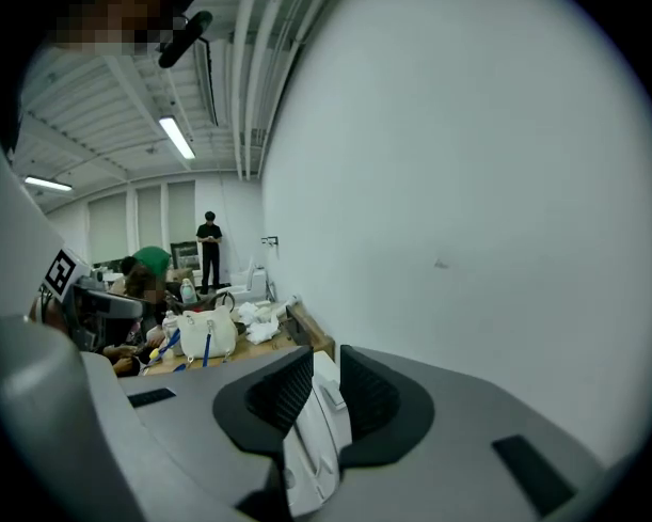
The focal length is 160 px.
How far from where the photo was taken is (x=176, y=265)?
308.7cm

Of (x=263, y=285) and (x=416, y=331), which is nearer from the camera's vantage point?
(x=416, y=331)

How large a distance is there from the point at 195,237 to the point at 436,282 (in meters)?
4.402

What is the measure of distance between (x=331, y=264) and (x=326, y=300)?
0.599ft

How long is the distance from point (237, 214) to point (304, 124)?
3285mm

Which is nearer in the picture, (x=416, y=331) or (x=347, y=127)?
(x=416, y=331)

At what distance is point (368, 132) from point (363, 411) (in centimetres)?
55.0

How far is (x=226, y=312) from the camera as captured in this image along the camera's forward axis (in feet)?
1.977

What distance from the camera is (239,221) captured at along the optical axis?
137.30 inches

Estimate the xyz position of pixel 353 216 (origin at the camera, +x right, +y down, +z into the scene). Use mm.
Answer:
(86, -139, 488)

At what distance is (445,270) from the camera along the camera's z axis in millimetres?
240

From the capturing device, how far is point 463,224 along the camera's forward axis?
0.683 feet

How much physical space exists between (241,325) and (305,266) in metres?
0.487

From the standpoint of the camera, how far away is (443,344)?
237mm

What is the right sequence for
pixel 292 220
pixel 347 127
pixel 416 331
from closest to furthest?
pixel 416 331 → pixel 347 127 → pixel 292 220

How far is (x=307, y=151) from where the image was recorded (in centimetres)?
79.9

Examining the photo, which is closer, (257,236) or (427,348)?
(427,348)

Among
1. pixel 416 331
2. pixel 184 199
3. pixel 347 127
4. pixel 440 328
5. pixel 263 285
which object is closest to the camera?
pixel 440 328

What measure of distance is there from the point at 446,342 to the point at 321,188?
2.248 feet

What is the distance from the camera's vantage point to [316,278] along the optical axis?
808 millimetres

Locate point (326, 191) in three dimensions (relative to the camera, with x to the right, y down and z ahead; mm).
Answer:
(0, -290, 648)

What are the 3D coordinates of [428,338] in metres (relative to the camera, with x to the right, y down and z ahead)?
(0.203, 0.151, 0.267)

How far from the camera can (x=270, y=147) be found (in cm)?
207.2
